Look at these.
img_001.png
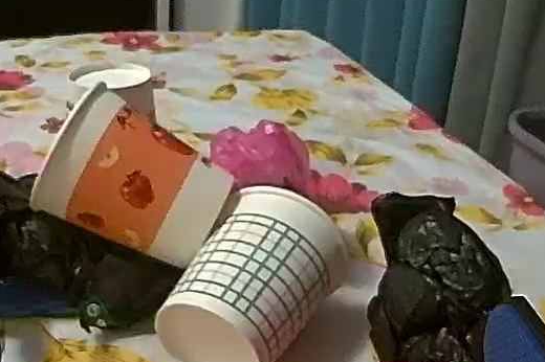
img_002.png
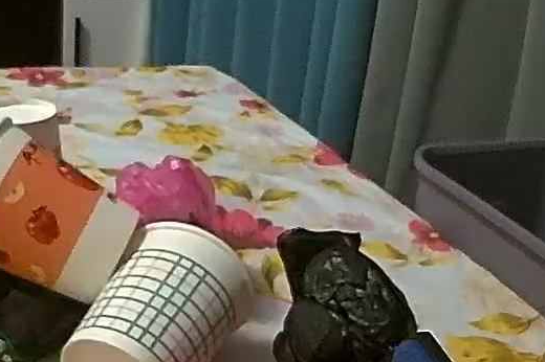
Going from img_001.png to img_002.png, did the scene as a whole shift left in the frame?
Yes.

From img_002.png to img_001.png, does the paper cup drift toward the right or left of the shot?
Right.

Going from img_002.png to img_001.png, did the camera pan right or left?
Left.

